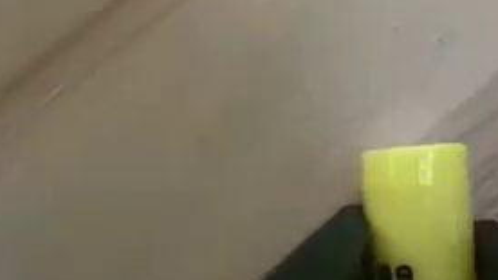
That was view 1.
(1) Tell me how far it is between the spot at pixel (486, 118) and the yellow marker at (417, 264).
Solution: 2.8 centimetres.
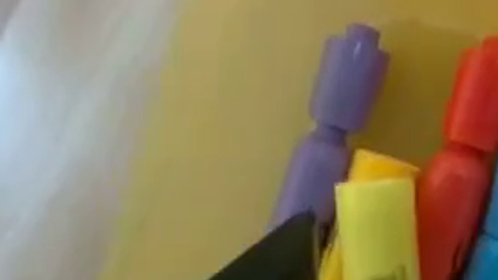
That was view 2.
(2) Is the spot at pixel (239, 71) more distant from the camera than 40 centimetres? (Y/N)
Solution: N.
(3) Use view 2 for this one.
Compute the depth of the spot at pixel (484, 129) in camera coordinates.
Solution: 12.3 centimetres.
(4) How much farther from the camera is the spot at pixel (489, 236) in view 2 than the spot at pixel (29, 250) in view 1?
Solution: 2.2 centimetres.
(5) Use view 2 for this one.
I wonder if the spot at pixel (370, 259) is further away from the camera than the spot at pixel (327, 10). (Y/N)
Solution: N.
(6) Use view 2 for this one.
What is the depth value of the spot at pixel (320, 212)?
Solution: 13.7 centimetres.
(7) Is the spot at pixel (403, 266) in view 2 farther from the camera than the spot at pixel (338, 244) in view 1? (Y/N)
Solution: Y.
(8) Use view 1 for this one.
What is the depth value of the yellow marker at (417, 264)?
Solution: 8.4 centimetres.
